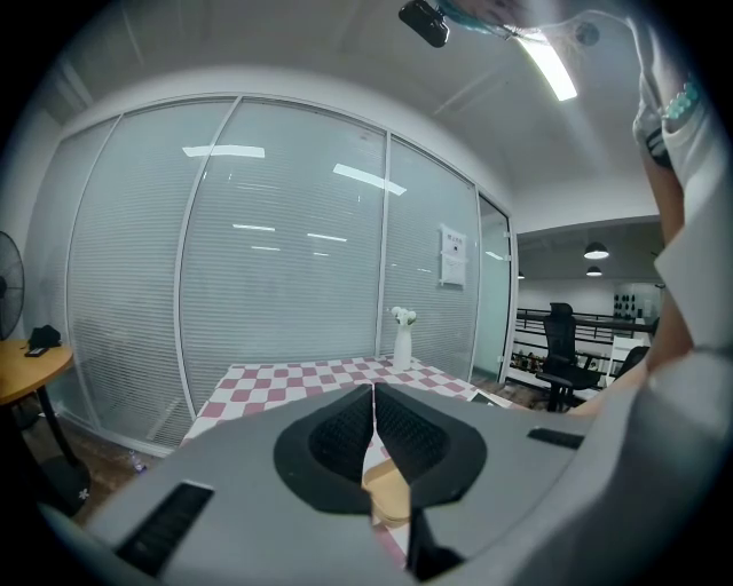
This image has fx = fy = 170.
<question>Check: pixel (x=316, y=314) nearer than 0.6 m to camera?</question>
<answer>Nope.</answer>
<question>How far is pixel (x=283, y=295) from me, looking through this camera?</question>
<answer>0.82 m.</answer>
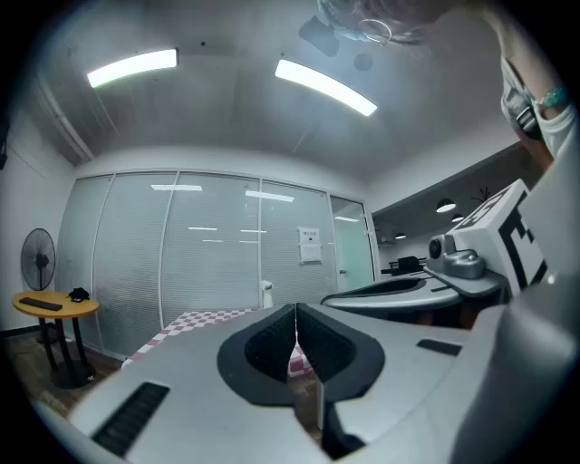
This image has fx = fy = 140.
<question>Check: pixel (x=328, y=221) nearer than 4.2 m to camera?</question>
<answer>Yep.</answer>
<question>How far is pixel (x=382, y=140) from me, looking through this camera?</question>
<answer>2.13 m.</answer>
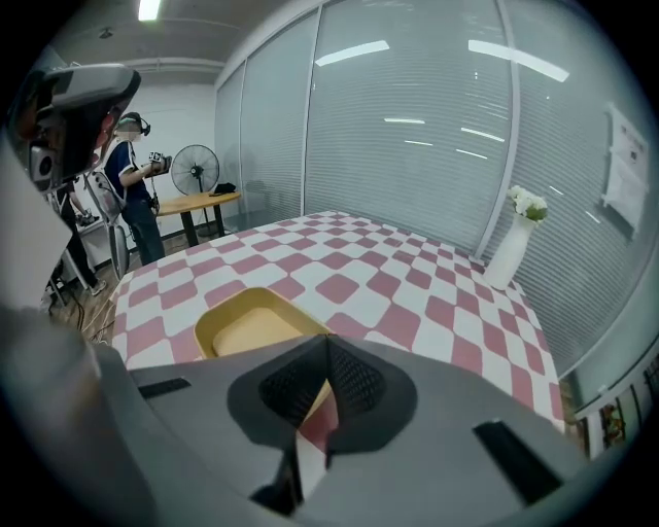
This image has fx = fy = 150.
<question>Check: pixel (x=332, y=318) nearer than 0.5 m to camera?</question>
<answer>Yep.</answer>
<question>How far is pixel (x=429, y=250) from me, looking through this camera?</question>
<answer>0.53 m.</answer>
